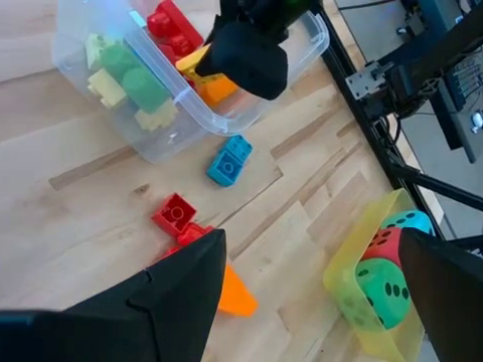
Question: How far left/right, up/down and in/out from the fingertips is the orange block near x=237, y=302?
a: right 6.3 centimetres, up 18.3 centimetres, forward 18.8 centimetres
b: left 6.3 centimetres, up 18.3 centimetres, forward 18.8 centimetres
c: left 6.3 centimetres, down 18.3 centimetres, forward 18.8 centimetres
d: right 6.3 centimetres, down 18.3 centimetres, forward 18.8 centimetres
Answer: c

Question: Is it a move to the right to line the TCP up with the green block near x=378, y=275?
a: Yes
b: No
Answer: a

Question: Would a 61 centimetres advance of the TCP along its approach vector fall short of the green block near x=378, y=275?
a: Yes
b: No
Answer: b

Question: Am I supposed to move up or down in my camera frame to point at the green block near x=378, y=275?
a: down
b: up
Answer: a

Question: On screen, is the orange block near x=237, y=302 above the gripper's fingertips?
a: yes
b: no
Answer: b

